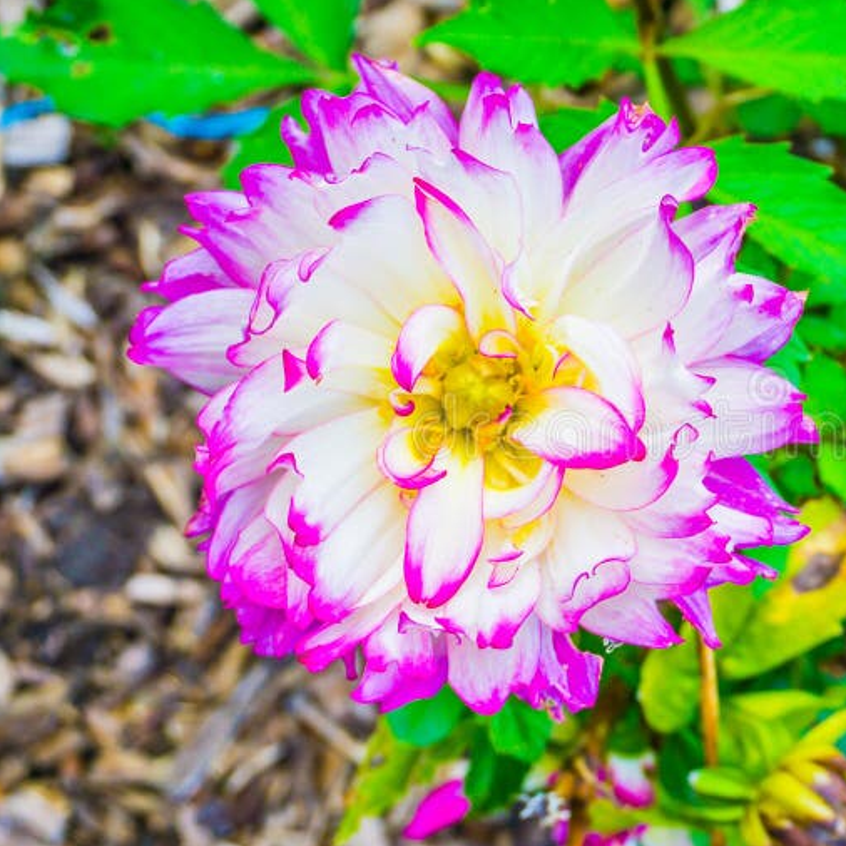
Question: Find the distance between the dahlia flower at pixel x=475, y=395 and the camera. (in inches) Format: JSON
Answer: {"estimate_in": 15.9}

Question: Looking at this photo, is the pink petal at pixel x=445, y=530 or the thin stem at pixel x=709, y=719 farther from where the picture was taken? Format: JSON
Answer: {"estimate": "thin stem"}

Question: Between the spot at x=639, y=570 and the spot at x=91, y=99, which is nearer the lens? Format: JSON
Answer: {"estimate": "spot at x=639, y=570"}

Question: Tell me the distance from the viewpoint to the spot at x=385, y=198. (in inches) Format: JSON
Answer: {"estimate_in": 14.4}

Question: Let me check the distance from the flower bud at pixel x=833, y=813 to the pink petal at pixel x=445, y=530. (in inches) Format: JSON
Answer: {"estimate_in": 5.6}

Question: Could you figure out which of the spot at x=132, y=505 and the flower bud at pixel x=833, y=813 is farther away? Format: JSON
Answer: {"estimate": "spot at x=132, y=505"}

